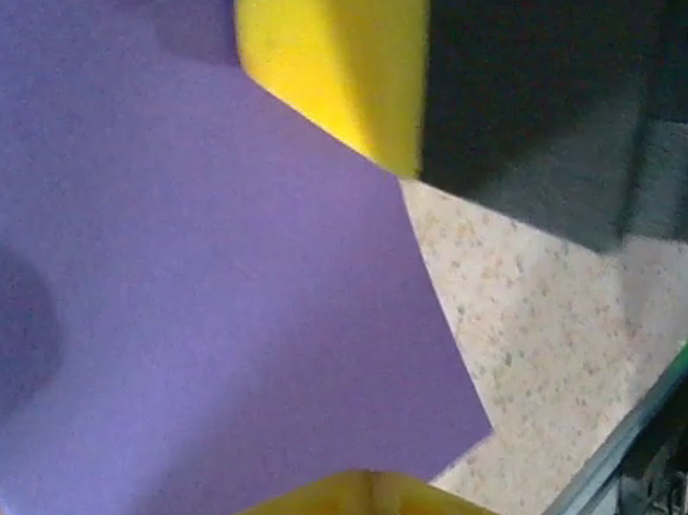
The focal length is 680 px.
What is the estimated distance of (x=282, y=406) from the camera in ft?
0.46

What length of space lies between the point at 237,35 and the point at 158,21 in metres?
0.01

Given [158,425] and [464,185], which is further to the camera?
[158,425]

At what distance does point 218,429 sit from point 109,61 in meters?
0.07

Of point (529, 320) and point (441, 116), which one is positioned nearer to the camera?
point (441, 116)

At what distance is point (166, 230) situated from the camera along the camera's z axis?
11.3cm

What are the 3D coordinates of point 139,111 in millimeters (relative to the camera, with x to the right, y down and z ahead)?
(-32, -23, 105)

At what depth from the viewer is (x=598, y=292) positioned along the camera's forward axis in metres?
0.24

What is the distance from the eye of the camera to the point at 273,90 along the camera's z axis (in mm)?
110

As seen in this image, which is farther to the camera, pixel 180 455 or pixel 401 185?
pixel 401 185

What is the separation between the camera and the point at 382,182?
0.15 m

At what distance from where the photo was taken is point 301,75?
104 millimetres

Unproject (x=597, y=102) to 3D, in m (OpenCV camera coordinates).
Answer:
(0.034, -0.020, 0.088)

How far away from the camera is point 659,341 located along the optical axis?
29.1 centimetres

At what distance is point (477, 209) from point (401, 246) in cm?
2.9

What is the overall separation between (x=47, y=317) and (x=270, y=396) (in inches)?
1.98

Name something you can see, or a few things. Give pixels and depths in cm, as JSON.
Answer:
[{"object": "purple paper", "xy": [152, 196], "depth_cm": 11.0}]

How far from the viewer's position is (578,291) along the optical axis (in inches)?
8.85
